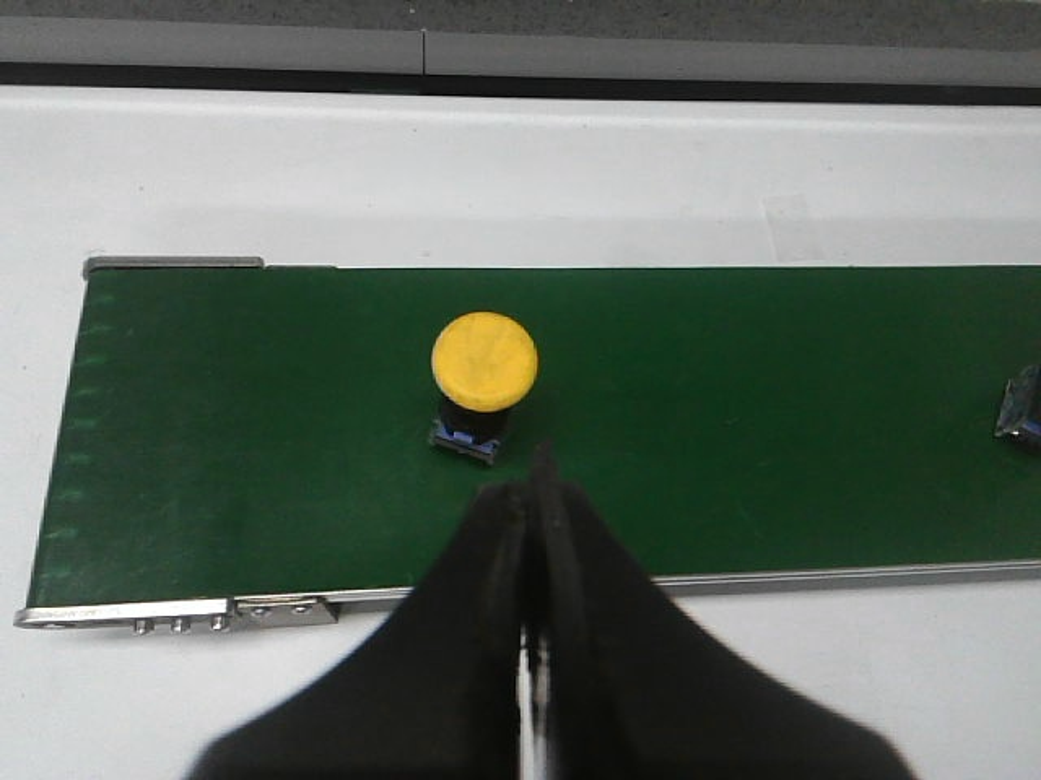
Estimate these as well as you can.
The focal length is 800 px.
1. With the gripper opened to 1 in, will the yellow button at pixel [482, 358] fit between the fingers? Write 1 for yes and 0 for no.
0
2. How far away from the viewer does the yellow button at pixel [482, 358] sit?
29.6 cm
